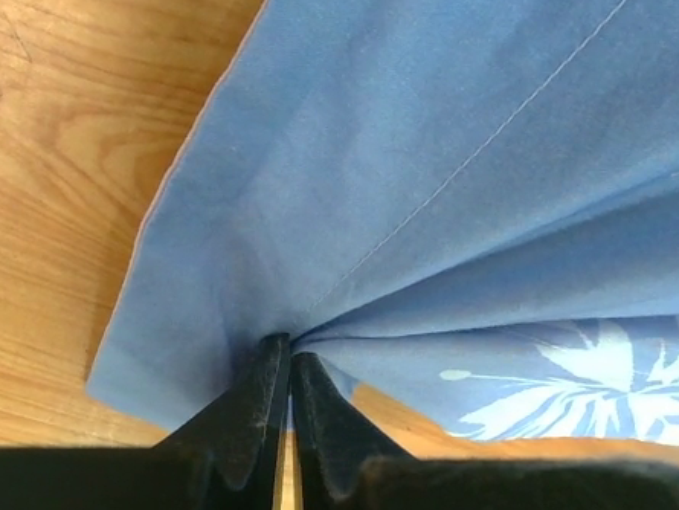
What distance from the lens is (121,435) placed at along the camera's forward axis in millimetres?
151

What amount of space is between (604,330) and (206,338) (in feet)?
0.35

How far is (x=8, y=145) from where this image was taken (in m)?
0.11

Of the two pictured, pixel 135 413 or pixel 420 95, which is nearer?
pixel 420 95

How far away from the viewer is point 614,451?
21.6cm

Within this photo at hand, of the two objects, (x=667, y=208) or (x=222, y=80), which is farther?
(x=667, y=208)

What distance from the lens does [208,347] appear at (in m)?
0.14

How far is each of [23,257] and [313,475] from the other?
8.4 cm

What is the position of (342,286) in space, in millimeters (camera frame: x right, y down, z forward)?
(0, 8, 142)

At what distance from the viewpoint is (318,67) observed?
4.52 inches

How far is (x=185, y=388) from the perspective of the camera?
0.483 feet

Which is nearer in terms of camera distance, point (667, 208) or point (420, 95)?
point (420, 95)

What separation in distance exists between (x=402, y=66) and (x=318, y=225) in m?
0.04

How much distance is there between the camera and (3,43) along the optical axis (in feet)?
0.32

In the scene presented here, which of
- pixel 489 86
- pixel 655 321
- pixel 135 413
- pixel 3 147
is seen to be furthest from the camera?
pixel 655 321

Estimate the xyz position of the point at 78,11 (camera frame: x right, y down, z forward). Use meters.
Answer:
(-0.044, -0.041, 0.098)

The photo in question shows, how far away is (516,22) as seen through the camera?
0.393ft

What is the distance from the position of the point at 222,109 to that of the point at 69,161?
0.03 metres

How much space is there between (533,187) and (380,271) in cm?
3.9

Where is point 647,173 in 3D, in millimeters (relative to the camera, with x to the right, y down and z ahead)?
(70, -19, 143)

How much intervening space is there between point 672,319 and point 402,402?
0.260 ft

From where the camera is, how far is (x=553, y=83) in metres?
0.13

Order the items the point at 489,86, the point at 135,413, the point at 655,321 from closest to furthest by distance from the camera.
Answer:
the point at 489,86 < the point at 135,413 < the point at 655,321
